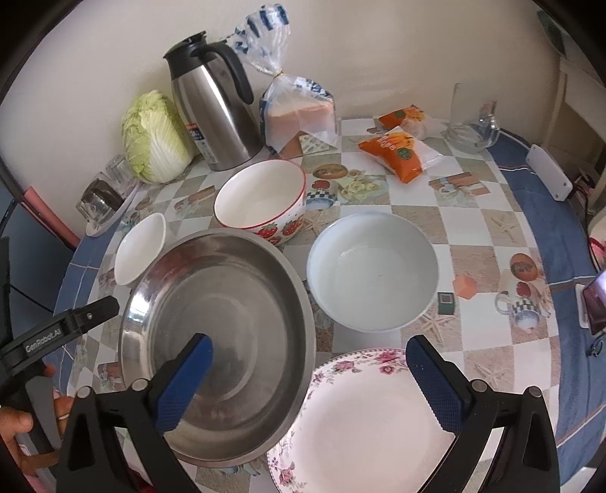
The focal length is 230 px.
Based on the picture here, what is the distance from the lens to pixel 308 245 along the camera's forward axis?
0.279m

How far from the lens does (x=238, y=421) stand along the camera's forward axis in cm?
16.8

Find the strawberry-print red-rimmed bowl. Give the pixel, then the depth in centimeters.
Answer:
(261, 201), 32.8 centimeters

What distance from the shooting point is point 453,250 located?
23.5 centimetres

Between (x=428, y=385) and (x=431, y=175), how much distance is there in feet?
1.044

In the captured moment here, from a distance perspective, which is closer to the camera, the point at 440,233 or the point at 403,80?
the point at 440,233

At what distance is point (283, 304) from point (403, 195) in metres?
0.218

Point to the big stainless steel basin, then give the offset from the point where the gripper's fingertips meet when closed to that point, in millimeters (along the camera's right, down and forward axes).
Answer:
(223, 337), offset (-85, 34, 87)

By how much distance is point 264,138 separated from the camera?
1.109 ft

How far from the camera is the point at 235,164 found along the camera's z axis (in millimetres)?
404

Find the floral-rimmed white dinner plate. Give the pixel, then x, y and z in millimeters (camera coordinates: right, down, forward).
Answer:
(363, 421), at (51, 139, 173)

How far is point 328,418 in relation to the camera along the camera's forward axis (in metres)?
0.180

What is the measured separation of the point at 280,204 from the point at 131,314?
24.8 centimetres

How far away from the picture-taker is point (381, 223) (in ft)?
0.712

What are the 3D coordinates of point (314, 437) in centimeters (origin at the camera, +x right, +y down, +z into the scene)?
(0.6, 15.7, 17.3)

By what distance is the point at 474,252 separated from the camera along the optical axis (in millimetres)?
227

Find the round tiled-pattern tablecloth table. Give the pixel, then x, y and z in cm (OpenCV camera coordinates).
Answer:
[473, 223], at (21.7, -5.7, 24.5)

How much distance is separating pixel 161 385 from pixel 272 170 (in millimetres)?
280

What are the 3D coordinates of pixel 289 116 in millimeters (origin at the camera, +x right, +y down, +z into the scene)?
(-26, -220, 289)

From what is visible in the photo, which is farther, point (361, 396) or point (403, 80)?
point (403, 80)

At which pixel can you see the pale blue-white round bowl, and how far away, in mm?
(373, 271), 227 mm

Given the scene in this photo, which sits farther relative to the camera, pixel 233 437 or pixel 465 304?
pixel 465 304
